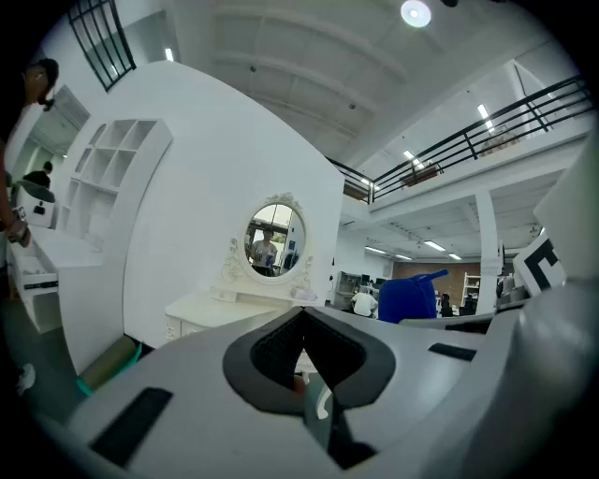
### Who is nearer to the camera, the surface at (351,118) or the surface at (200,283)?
Should be the surface at (200,283).

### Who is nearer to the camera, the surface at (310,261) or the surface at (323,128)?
Should be the surface at (310,261).

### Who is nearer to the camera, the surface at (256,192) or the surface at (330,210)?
Should be the surface at (256,192).

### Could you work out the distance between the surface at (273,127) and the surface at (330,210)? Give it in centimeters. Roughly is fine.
About 95 cm, straight-line.

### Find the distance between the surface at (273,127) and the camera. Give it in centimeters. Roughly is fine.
It's roughly 111 cm from the lens.

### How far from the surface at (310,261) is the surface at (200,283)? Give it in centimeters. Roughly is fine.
Around 80 cm, point to point.

